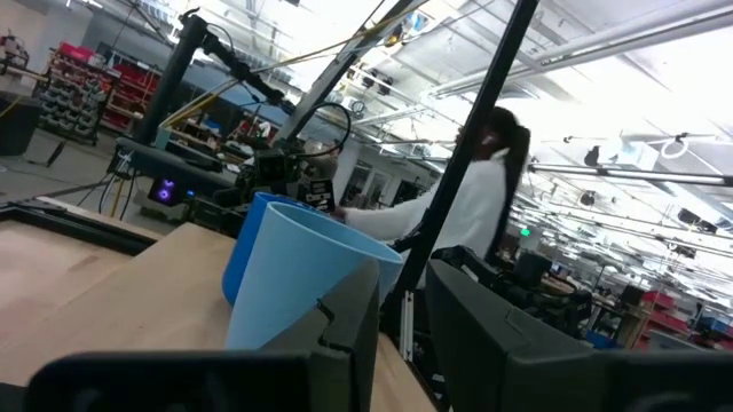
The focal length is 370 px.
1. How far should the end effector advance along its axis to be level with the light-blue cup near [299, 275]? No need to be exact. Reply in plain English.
That'd be 4 cm.
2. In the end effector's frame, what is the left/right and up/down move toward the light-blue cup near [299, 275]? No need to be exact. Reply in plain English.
Move 4 cm to the left and 2 cm down to align with the light-blue cup near [299, 275].
